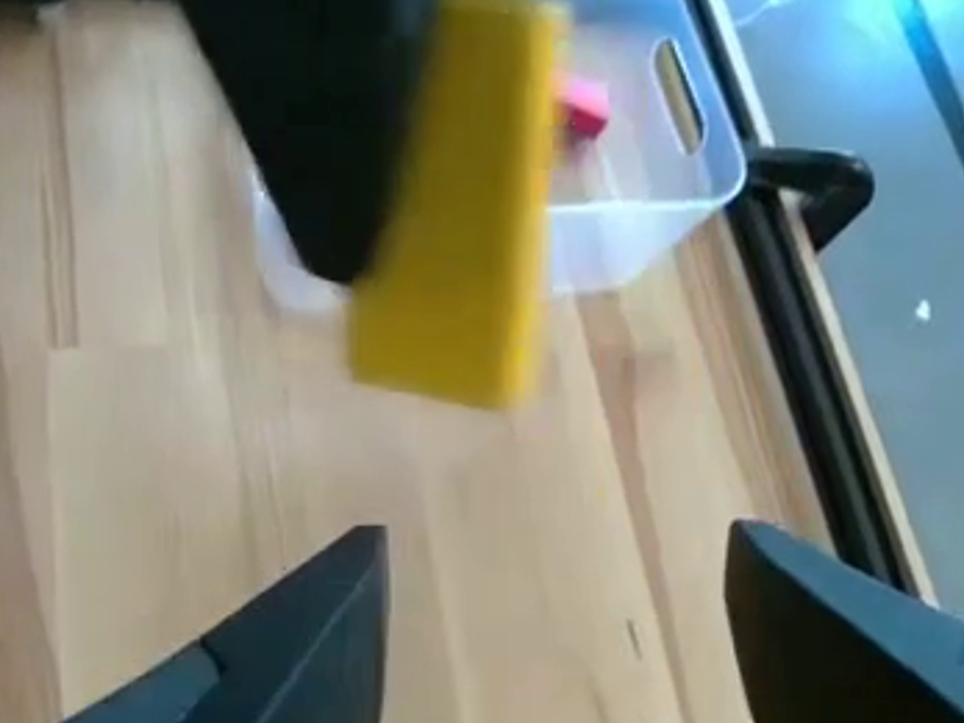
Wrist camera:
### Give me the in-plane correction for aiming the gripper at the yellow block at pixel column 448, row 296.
left 15 millimeters, then up 24 millimeters

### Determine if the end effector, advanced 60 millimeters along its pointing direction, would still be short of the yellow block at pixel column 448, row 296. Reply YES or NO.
NO

